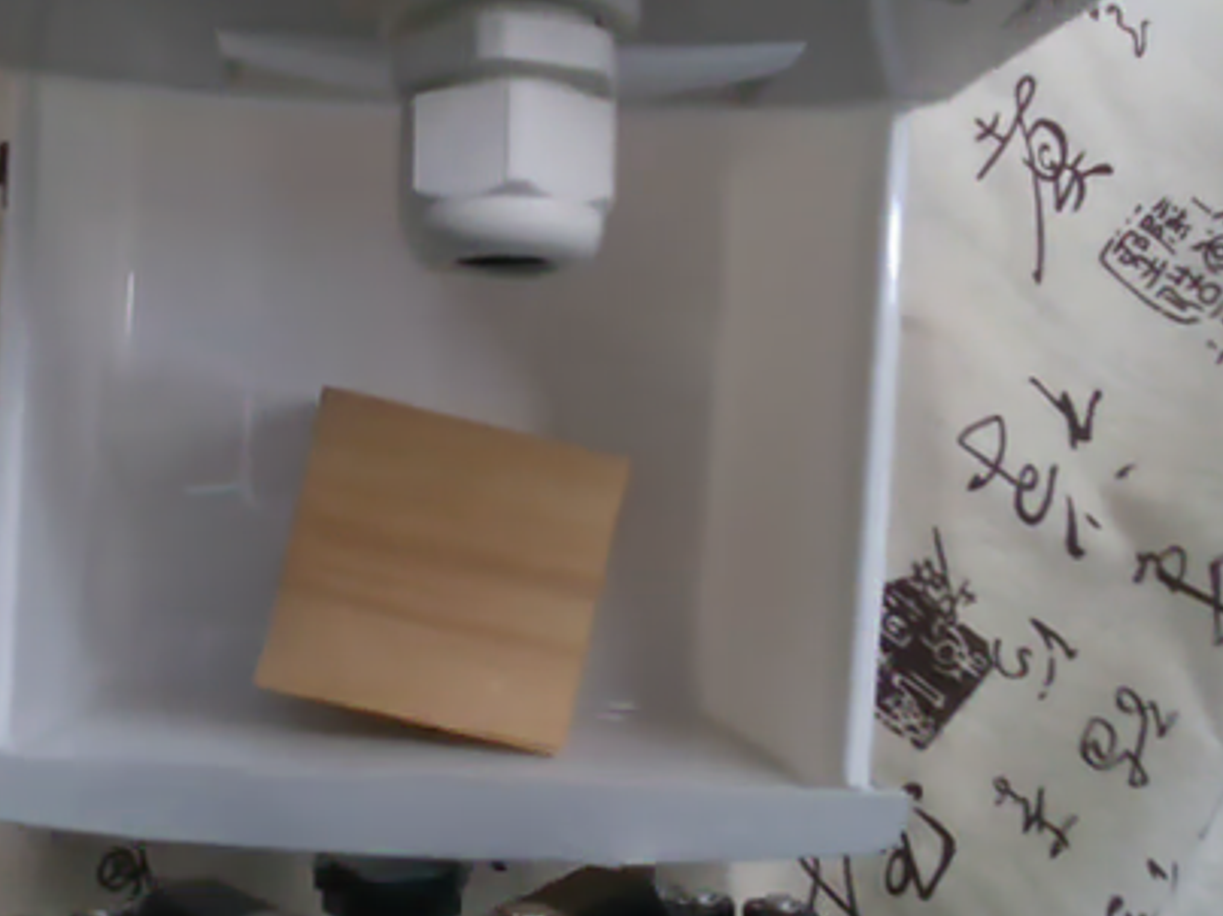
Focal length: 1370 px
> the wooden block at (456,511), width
Just about 0.059 m.
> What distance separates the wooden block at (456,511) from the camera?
Approximately 0.260 m.
